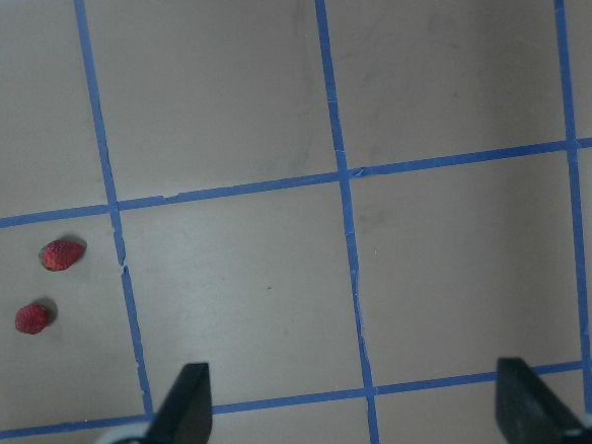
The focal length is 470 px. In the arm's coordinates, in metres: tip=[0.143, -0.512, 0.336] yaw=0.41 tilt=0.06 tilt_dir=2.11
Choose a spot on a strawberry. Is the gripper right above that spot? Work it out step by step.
Strawberry: pixel (60, 253)
Going straight down, the gripper lands at: (332, 244)
Offset right in the image ≈ -0.276 m
Offset up in the image ≈ 0.000 m
Image right, in the arm's axes = (cos(yaw), sin(yaw)) = (cos(0.41), sin(0.41)) = (0.917, 0.399)
Image up, in the arm's axes = (-sin(yaw), cos(yaw)) = (-0.399, 0.917)
Move = offset right · image right + offset up · image up = -0.276 · (0.917, 0.399) + 0.000 · (-0.399, 0.917) = (-0.253, -0.110) m
New position = tip + move = (0.143, -0.512) + (-0.253, -0.110) = (-0.110, -0.622) m
Length of the move = √((-0.253)² + (-0.110)²) = 0.276 m
Lined up (within 0.02 m)? 0.276 ≥ 0.02, so no
